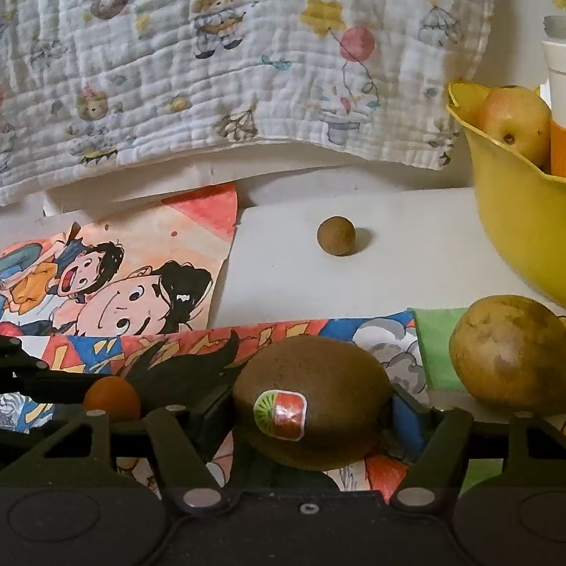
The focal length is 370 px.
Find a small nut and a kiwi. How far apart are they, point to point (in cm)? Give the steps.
Small nut: at (336, 235), depth ≈ 24.8 cm
Kiwi: at (312, 403), depth ≈ 11.8 cm
Offset in the image plane ≈ 8.2 cm
Depth offset = 24.8 − 11.8 = 13.0 cm
Total distance = √(offset in the image plane² + depth offset²) = √(8.2² + 13.0²) = 15.4 cm
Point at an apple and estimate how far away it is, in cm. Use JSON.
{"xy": [516, 125], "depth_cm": 17.4}
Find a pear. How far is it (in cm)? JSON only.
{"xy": [518, 357], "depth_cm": 12.5}
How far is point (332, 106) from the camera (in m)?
0.231
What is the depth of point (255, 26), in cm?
19.5
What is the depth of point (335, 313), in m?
0.219
